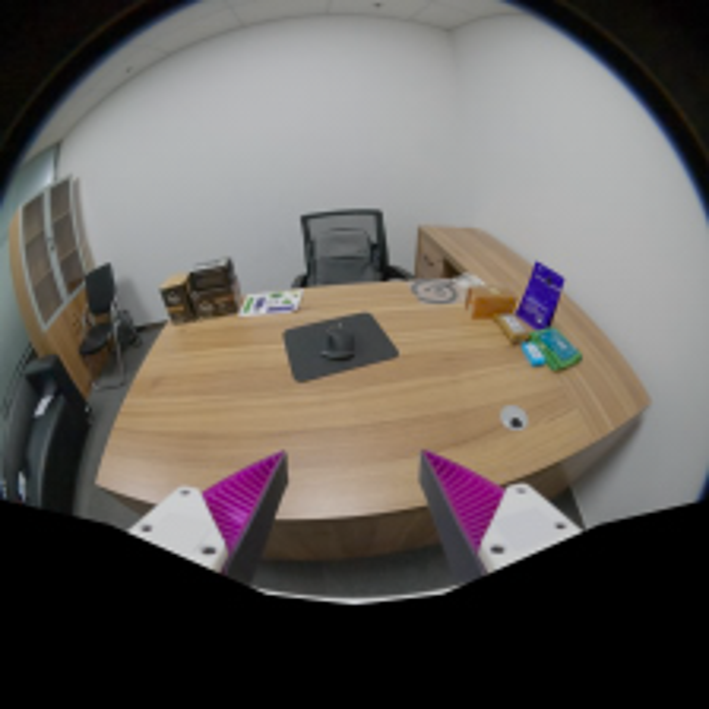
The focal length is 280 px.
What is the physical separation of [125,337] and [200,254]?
3.342ft

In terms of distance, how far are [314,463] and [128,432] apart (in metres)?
0.47

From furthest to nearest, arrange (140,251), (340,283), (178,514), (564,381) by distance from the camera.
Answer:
(140,251), (340,283), (564,381), (178,514)

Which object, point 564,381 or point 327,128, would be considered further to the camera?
point 327,128

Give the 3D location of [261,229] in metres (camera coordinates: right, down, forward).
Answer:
(-0.679, -0.896, 1.786)

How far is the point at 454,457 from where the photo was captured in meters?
0.46

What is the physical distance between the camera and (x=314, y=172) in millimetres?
1572

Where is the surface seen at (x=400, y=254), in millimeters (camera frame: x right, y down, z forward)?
(352, -763, 2037)

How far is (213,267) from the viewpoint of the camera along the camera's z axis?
725 mm

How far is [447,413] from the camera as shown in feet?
1.74

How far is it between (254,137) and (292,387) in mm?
1767

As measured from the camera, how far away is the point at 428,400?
558 millimetres

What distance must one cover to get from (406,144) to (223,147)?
126.9cm

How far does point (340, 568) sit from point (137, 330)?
2.65 meters

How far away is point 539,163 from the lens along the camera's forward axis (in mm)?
865

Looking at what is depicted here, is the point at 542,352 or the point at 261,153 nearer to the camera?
the point at 542,352

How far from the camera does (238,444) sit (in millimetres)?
478

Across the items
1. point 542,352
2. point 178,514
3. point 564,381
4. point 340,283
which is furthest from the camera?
point 340,283

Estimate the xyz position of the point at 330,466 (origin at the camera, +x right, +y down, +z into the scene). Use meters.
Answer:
(-0.042, 0.196, 0.450)

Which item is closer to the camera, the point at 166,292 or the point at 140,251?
the point at 166,292

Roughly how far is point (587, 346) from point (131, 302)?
3148 millimetres

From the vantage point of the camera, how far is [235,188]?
5.079 feet

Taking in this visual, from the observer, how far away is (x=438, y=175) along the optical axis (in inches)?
64.54
